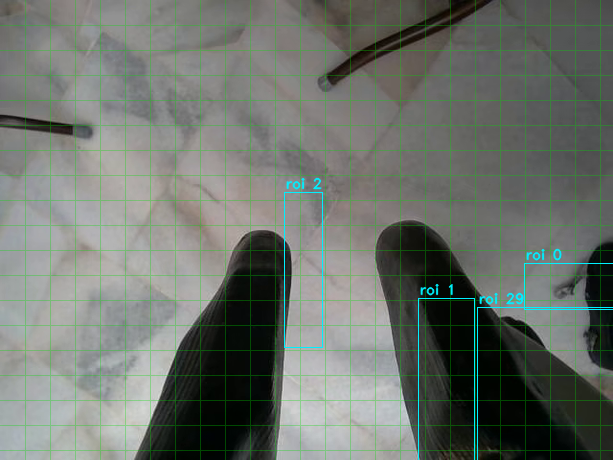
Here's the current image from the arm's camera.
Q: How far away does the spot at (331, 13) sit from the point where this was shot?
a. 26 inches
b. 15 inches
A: a. 26 inches
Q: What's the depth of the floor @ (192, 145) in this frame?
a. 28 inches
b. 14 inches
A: a. 28 inches
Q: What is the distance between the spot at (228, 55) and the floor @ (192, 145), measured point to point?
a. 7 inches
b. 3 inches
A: a. 7 inches
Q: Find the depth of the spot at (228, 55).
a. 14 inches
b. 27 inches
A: b. 27 inches
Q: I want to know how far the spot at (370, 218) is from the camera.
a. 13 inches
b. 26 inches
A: b. 26 inches
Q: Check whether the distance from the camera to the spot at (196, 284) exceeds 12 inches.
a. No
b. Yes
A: b. Yes
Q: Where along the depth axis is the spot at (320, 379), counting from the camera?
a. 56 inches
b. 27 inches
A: b. 27 inches
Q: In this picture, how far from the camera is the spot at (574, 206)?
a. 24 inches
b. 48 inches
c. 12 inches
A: a. 24 inches
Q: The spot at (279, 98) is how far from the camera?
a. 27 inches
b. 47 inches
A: a. 27 inches
